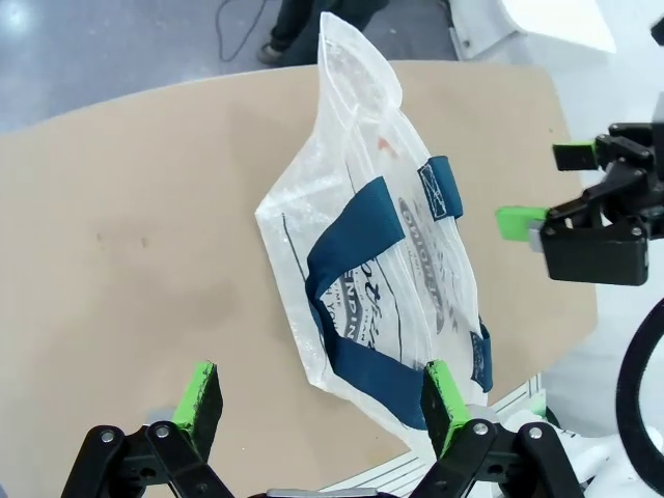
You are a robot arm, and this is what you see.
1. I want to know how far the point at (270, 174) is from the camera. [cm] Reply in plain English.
Looks like 47.7 centimetres.
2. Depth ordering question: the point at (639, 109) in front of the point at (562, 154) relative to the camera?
nope
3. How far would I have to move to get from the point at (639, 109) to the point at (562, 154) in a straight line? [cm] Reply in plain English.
I'd say 104.6 centimetres.
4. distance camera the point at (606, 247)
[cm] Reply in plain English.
Its depth is about 14.6 centimetres.
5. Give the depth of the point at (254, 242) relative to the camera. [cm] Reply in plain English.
47.0 centimetres, roughly.
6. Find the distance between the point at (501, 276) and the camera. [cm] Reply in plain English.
About 60.9 centimetres from the camera.
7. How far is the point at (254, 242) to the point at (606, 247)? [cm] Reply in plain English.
Around 40.1 centimetres.
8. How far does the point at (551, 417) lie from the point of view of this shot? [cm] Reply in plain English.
86.3 centimetres.
